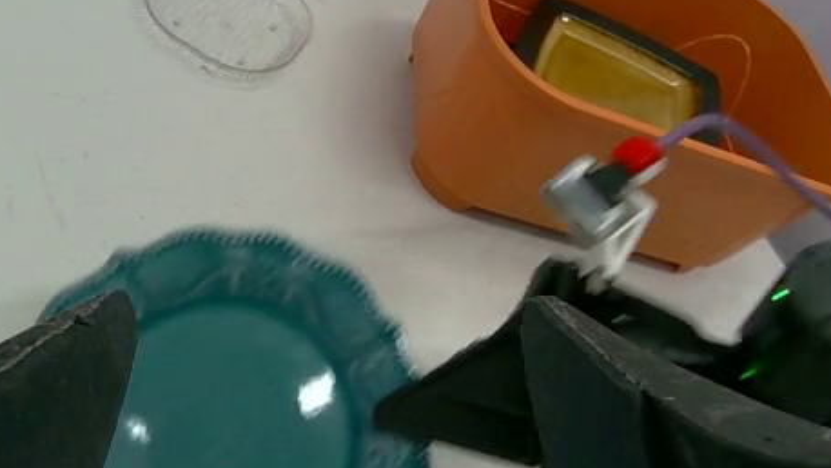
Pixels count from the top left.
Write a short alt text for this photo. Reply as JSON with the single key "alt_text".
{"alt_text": "Dark gripper fingers over a white surface with a teal scalloped plate and an orange container holding a dark-edged item with a yellowish face."}

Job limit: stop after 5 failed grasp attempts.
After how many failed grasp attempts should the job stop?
5 failed attempts

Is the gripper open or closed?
The gripper is open, with a wide gap between its fingers.

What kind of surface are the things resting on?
A plain white surface

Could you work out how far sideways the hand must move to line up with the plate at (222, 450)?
0.056 m left

